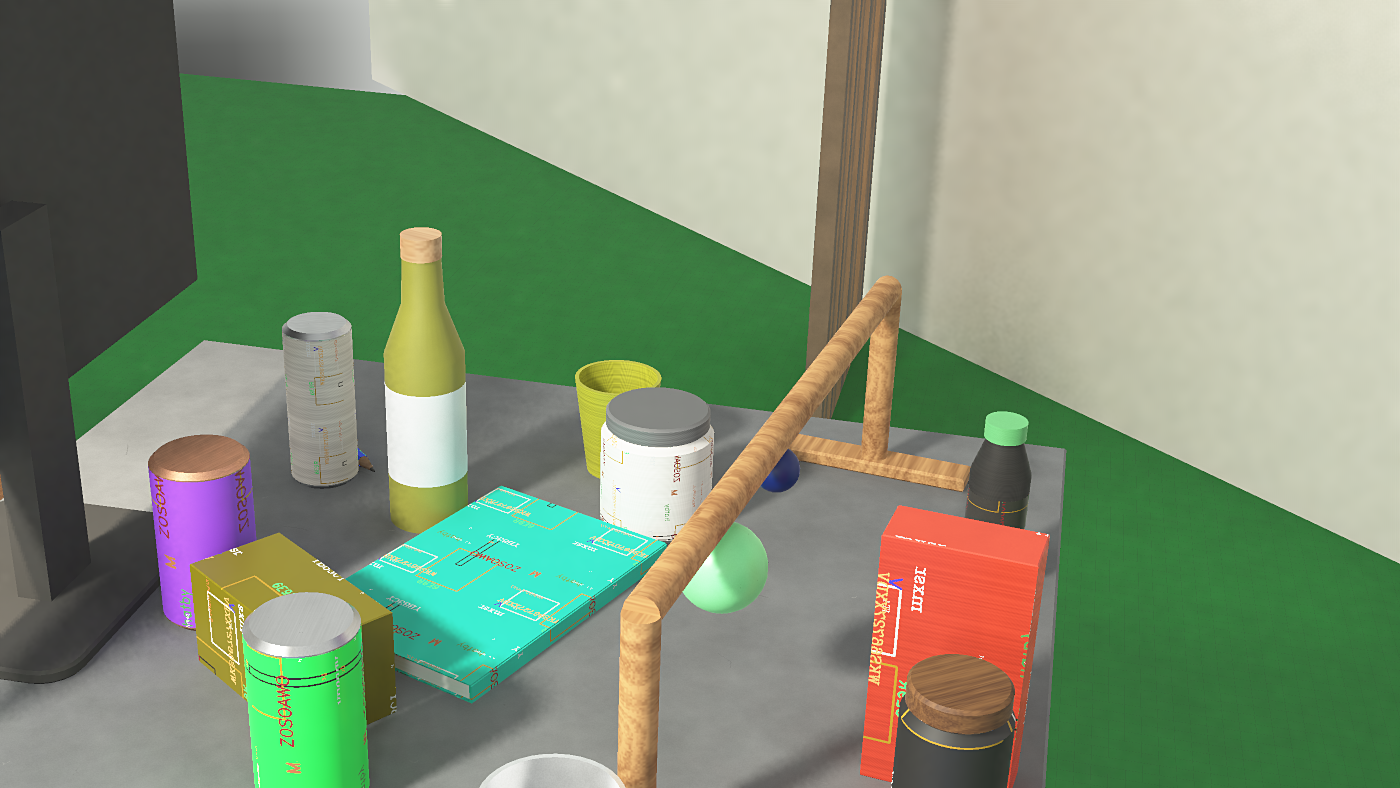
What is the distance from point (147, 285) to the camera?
4.401 feet

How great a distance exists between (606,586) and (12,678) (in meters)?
0.398

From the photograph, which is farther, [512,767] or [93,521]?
[93,521]

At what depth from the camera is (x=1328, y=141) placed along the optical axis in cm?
301.1

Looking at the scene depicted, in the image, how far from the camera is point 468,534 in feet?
4.255

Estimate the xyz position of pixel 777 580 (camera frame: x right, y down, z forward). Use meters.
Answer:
(0.057, 0.138, 1.280)

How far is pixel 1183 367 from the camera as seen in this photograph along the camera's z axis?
11.080 feet

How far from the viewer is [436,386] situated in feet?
4.184

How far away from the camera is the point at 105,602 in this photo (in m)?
1.199

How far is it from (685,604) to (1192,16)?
7.540 ft

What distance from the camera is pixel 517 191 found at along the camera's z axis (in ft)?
15.854

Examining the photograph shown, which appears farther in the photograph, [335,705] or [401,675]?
[401,675]

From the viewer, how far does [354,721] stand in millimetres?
994

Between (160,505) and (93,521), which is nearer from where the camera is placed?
(160,505)

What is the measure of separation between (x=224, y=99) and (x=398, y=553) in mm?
4636

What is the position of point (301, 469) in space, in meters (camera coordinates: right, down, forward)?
(-0.316, 0.060, 1.376)

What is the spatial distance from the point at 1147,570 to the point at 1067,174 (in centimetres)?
88.9

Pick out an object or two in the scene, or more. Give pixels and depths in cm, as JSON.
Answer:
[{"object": "can", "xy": [306, 693], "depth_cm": 96.5}]
